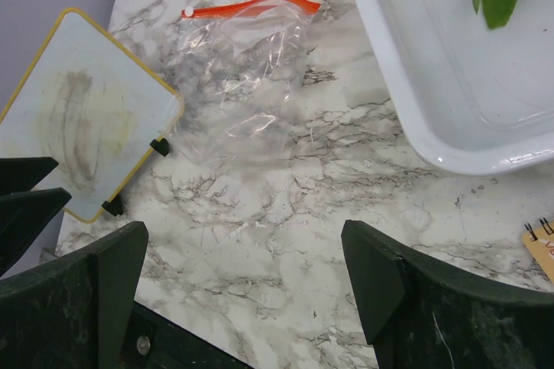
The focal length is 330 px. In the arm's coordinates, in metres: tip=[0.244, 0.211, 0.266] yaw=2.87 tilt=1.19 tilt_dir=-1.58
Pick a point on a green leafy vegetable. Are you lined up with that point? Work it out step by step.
Green leafy vegetable: pixel (496, 15)
Where the gripper would land if lowered vertically: (380, 248)
Offset right in the image ~ 0.134 m
Offset up in the image ~ 0.216 m
Image right, in the arm's axes = (cos(yaw), sin(yaw)) = (cos(2.87), sin(2.87)) = (-0.963, 0.268)
Image up, in the arm's axes = (-sin(yaw), cos(yaw)) = (-0.268, -0.963)
Move = offset right * image right + offset up * image up = 0.134 * (-0.963, 0.268) + 0.216 * (-0.268, -0.963) = (-0.187, -0.172) m
New position = tip + move = (0.244, 0.211) + (-0.187, -0.172) = (0.057, 0.039) m
Distance to move = sqrt((-0.187)**2 + (-0.172)**2) = 0.254 m
Lined up (within 0.02 m)? 0.254 >= 0.02, so no
